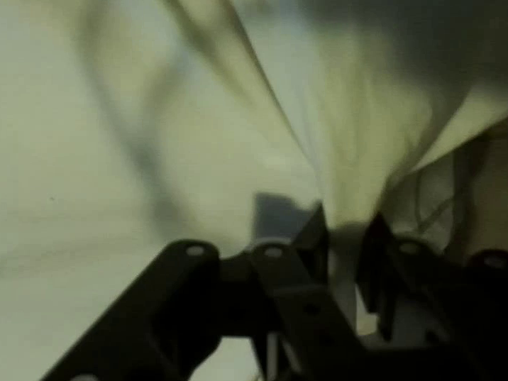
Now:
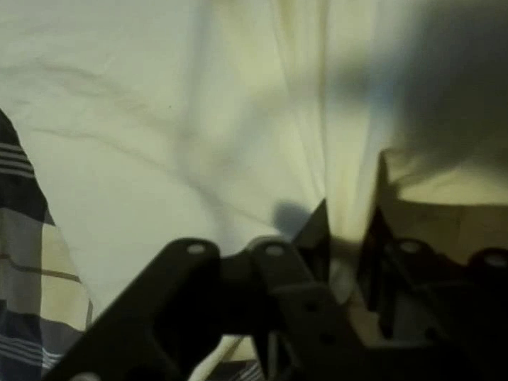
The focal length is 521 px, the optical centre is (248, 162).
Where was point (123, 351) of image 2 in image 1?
on the gripper
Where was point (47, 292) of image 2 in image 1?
out of view
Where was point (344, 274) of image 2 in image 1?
on the gripper
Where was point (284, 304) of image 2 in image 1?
on the gripper
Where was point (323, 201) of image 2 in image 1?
moved
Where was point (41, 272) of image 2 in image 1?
out of view
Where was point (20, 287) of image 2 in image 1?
out of view
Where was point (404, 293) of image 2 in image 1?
on the gripper
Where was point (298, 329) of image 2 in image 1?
on the gripper
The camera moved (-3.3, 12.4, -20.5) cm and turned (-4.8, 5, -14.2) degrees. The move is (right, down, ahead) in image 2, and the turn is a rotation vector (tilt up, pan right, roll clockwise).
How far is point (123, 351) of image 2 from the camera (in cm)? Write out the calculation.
Same point in image 1: it moves with the camera, so can't triangulate
Depth: about 9.2 cm
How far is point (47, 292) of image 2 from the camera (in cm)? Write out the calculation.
Same point in image 1: out of view, so can't triangulate
Depth: about 74.5 cm
